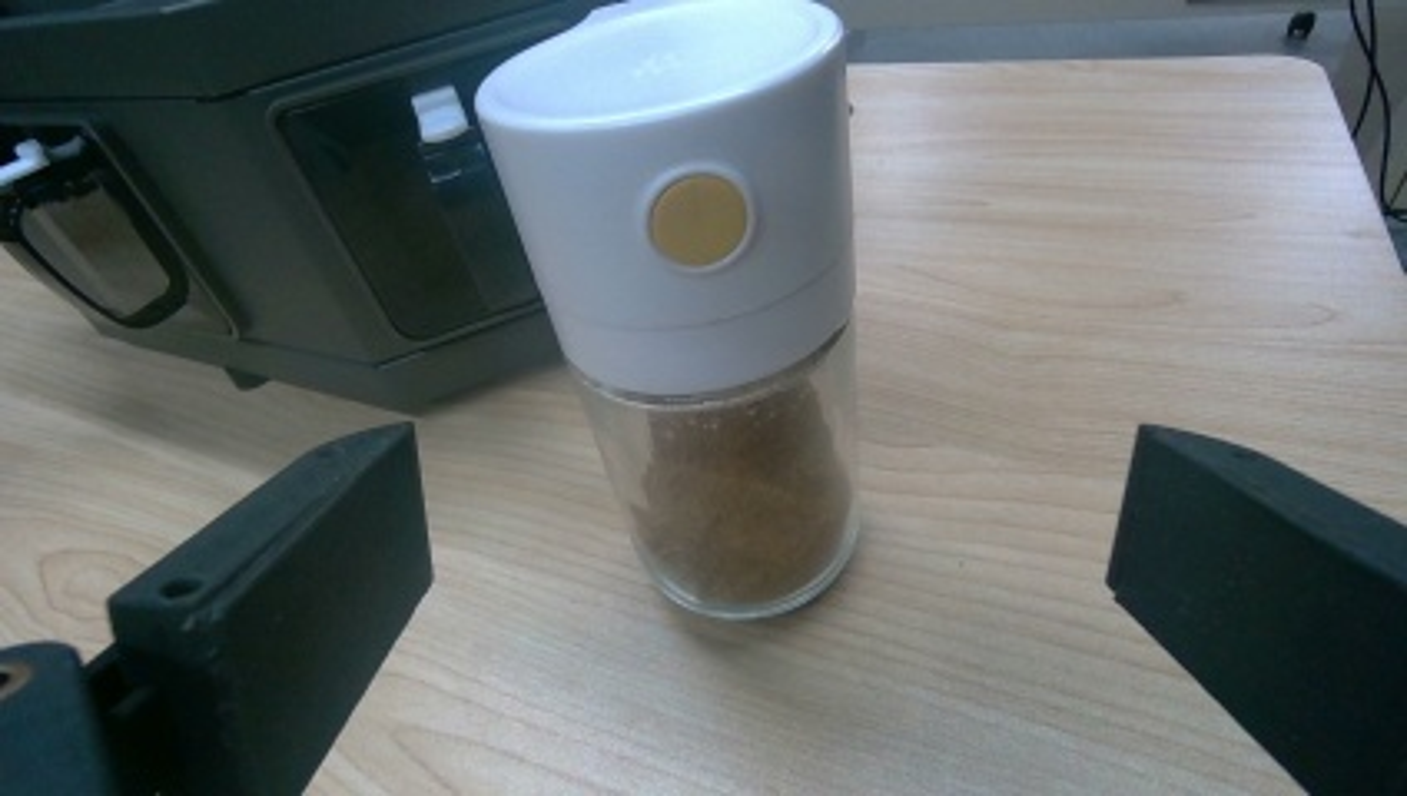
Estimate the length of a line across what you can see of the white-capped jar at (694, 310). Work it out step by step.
True size ~ 5.1 cm
Edge pixels: (552, 317), (850, 303)
Size in pixels = sqrt((850 - 552)**2 + (317 - 303)**2) = 298 px
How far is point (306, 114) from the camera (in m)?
0.19
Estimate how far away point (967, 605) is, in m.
0.17
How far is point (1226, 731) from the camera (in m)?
0.14
